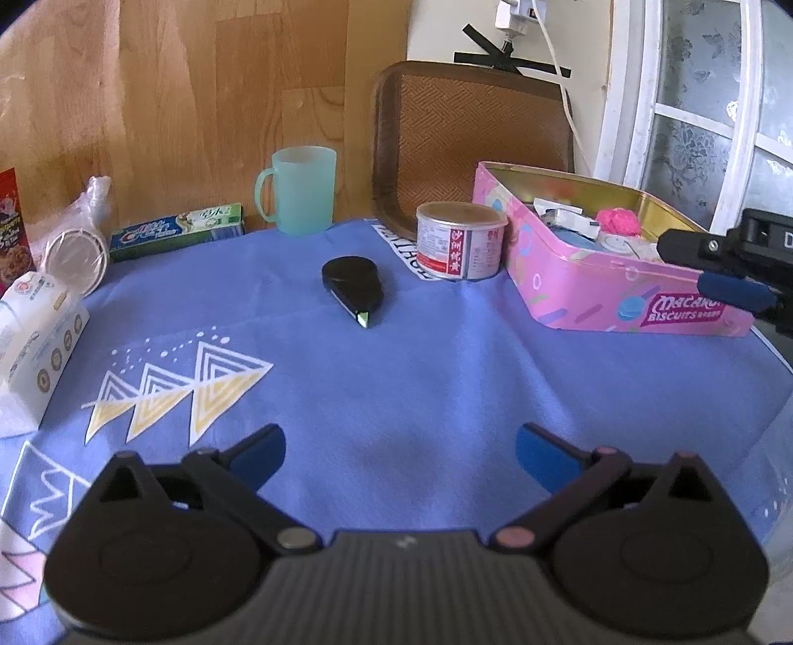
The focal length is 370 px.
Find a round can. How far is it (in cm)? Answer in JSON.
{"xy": [459, 240], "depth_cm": 30.4}
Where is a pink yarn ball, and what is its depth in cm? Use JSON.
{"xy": [618, 221], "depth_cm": 40.0}
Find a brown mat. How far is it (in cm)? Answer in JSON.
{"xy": [471, 144], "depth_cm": 48.9}
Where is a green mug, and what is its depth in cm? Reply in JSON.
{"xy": [300, 191], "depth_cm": 39.6}
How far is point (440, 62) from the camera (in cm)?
42.8
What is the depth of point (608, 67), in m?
0.484
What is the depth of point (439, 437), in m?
0.190
